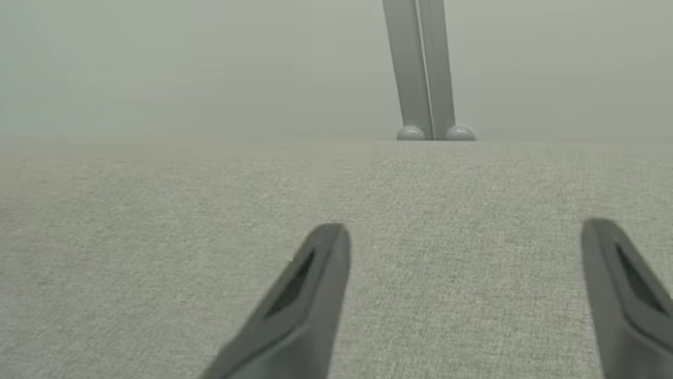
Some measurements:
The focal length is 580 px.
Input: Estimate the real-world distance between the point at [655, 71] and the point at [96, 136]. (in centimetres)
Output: 83.8 cm.
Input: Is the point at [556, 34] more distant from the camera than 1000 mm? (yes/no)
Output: No.
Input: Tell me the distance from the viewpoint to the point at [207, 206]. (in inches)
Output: 15.5 in.
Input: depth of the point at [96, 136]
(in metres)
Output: 1.001 m.
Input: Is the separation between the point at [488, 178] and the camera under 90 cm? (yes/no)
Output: Yes.
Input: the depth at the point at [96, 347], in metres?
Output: 0.293 m.
